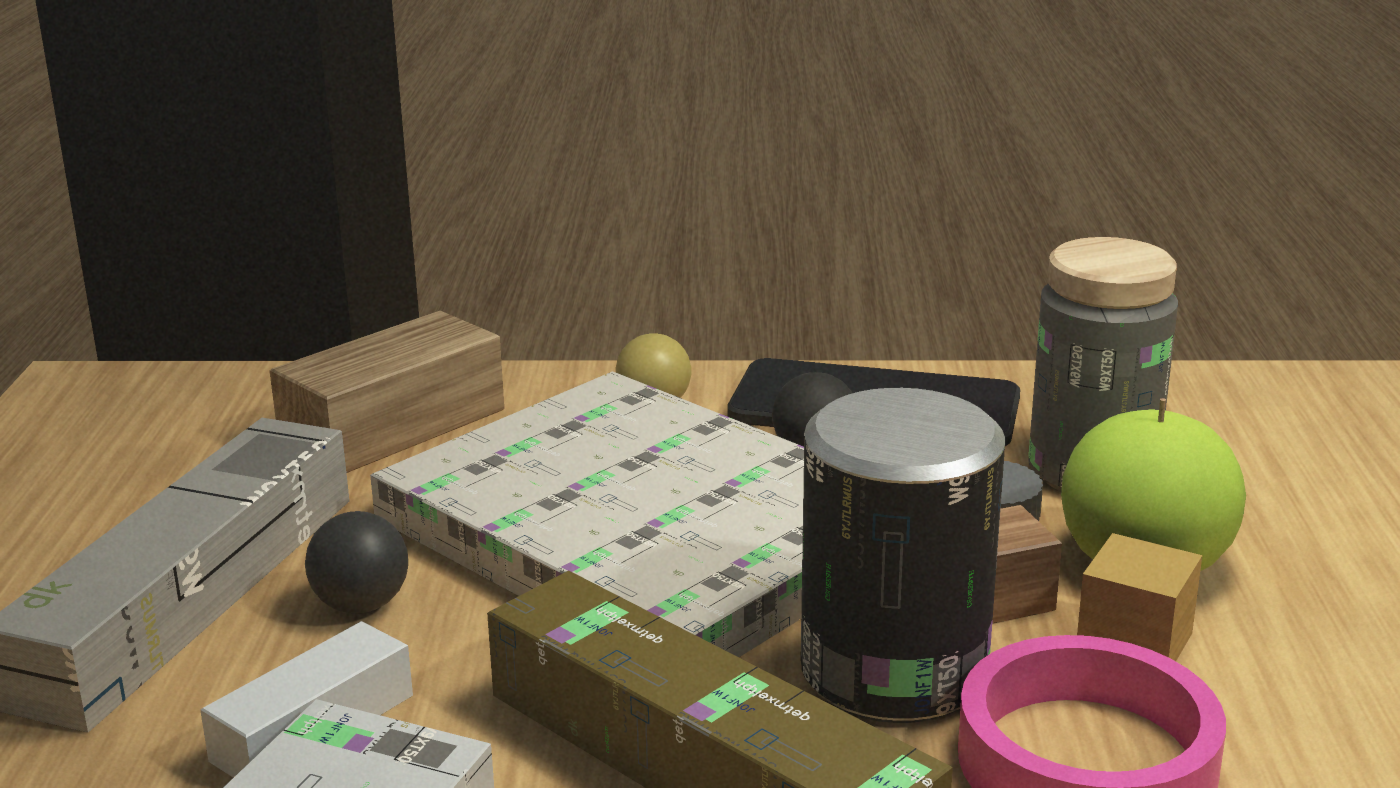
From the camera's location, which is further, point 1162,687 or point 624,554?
point 624,554

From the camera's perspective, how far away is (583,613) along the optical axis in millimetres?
654

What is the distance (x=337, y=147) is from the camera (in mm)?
1901

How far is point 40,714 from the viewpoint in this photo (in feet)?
2.162

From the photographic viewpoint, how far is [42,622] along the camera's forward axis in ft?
2.144

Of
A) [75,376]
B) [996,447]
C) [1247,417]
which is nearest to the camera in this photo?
[996,447]

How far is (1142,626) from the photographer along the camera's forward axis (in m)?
0.676

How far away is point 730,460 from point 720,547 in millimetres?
80

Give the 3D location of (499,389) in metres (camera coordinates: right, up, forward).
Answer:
(-0.105, 0.002, 0.902)

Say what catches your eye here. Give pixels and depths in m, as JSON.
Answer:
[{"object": "box", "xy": [166, 573], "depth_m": 0.687}, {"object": "ball", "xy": [356, 562], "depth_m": 0.705}]

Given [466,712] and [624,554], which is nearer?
[466,712]

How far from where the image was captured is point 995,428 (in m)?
0.635

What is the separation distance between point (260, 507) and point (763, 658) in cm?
22.9

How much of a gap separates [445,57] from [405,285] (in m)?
2.296

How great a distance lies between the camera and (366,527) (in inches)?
28.07

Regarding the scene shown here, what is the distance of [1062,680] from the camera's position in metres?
0.663

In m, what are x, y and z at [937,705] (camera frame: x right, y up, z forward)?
(0.090, -0.117, 0.649)

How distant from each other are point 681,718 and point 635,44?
13.425ft
